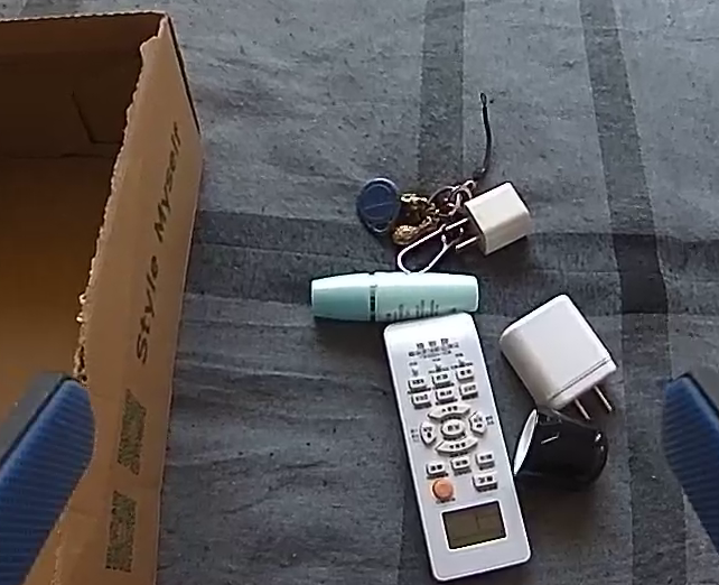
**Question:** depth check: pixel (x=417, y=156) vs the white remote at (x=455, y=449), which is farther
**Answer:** Pixel (x=417, y=156).

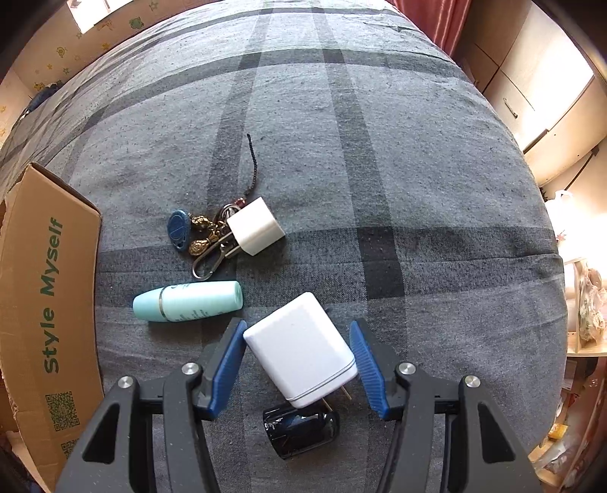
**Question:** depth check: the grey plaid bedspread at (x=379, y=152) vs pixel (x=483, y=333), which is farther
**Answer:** The grey plaid bedspread at (x=379, y=152).

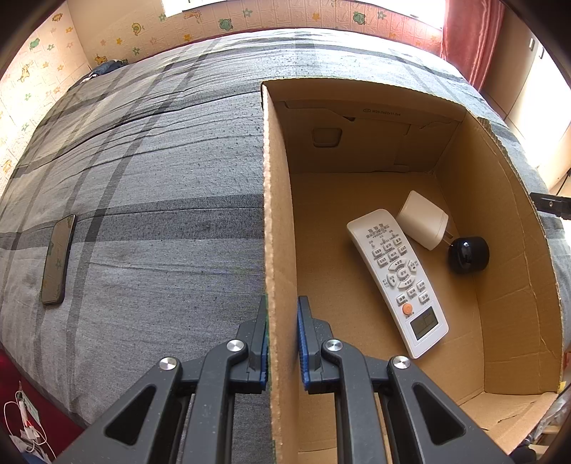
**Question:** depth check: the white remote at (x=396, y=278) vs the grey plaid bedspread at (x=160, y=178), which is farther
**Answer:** The grey plaid bedspread.

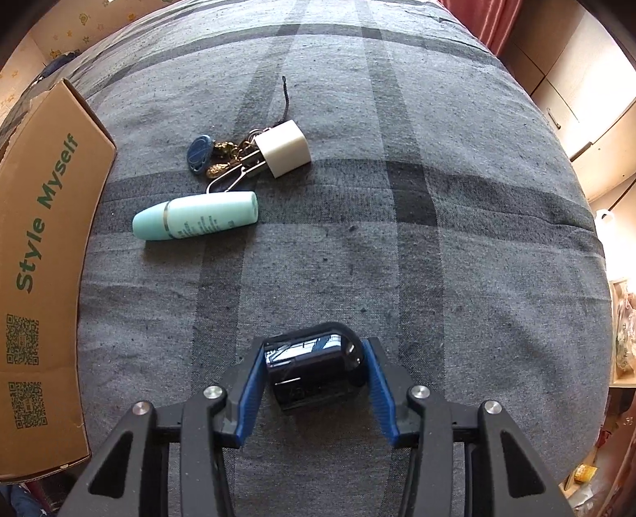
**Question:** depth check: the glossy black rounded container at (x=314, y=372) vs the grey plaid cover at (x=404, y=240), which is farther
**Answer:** The grey plaid cover.

